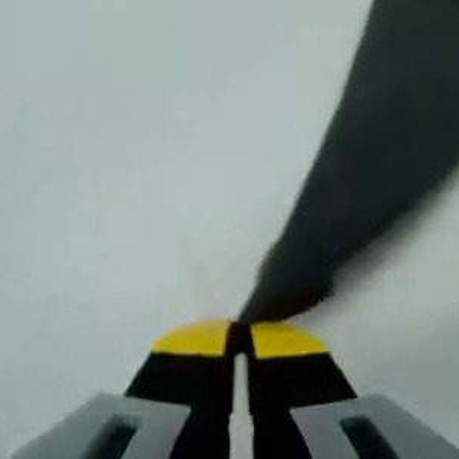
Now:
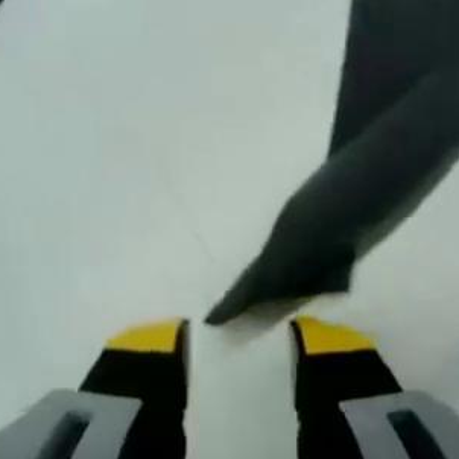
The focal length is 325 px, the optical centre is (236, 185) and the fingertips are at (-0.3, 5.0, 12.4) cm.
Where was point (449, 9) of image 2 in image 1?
out of view
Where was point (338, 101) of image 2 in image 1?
[341, 100]
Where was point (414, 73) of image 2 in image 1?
[419, 82]
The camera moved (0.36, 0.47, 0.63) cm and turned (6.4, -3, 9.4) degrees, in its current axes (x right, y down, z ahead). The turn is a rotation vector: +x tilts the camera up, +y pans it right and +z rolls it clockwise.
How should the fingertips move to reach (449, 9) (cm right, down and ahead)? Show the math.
Same point in image 1: out of view, so can't triangulate
Estimated depth ≈ 16.3 cm
Right of the camera ≈ 14.7 cm
Down from the camera ≈ -12.1 cm
Offset = (right, down, depth) - fingertips = (14.7, -12.1, 16.3) - (-0.3, 5.0, 12.4) = (15.0, -17.1, 3.9) cm
Between the fingers? no
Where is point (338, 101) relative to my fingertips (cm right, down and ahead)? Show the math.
Same point in image 1: (341, 100)
Lens distortion: too large to triangulate
Estimated depth ≈ 18.0 cm
Right of the camera ≈ 6.0 cm
Down from the camera ≈ -5.0 cm
Offset = (right, down, depth) - fingertips = (6.0, -5.0, 18.0) - (-0.3, 5.0, 12.4) = (6.3, -10.0, 5.6) cm
Between the fingers? no
